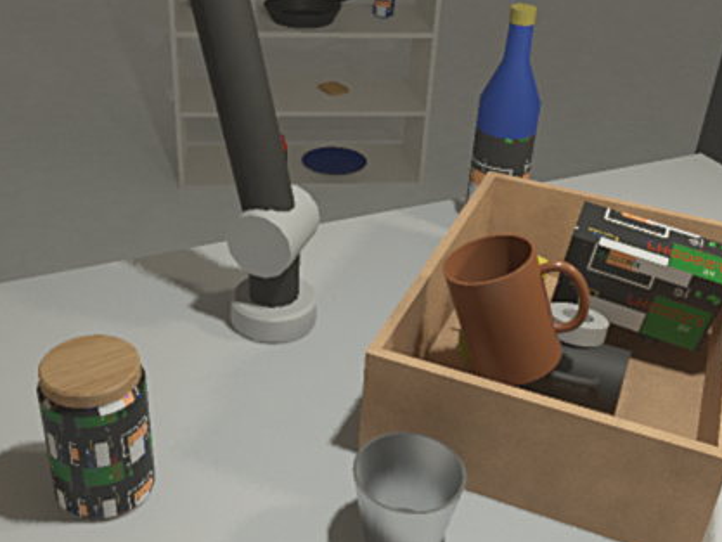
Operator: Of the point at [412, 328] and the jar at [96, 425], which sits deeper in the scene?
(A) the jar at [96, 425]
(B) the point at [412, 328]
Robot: B
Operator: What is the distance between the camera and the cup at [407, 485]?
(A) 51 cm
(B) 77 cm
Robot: B
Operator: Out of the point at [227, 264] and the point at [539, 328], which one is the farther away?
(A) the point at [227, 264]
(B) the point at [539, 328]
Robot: A
